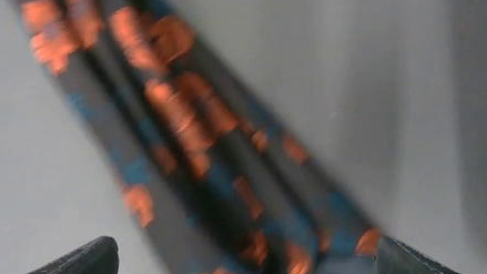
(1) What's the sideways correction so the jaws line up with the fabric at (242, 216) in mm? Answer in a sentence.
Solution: The off-center distance of the fabric at (242, 216) from the gripper centerline is 3 mm to the left.
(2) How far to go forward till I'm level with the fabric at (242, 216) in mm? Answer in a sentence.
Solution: The approach depth from the fingertips to the fabric at (242, 216) is about 42 mm.
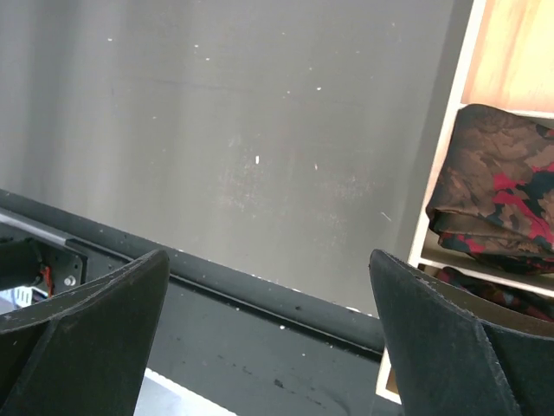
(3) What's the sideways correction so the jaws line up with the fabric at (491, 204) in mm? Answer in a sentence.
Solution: The off-center distance of the fabric at (491, 204) from the gripper centerline is 127 mm to the right.
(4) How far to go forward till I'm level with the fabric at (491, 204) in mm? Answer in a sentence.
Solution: The approach depth from the fingertips to the fabric at (491, 204) is about 46 mm.
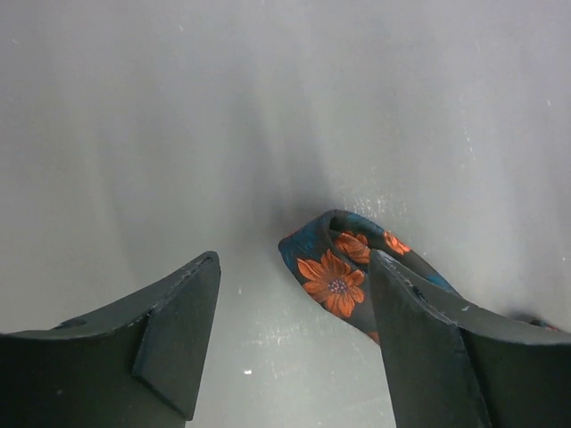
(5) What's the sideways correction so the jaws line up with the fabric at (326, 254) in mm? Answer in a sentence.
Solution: The off-center distance of the fabric from the gripper centerline is 16 mm to the right.
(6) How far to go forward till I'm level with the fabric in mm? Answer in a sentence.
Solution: The approach depth from the fingertips to the fabric is about 12 mm.
